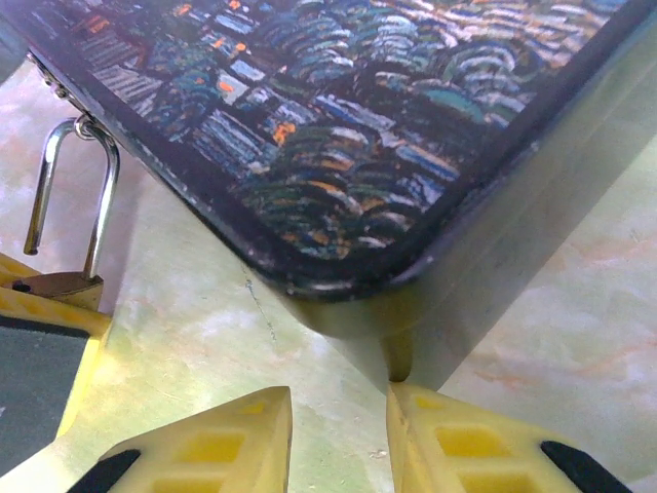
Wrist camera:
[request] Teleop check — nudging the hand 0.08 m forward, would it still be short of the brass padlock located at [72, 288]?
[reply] no
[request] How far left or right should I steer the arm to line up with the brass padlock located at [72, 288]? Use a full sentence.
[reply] Taken left-right from the claw, the brass padlock located at [72, 288] is located 4 in to the left.
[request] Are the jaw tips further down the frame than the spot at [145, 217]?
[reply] Yes.
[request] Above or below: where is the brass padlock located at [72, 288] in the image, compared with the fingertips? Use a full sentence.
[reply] The brass padlock located at [72, 288] appears above the fingertips in the image.
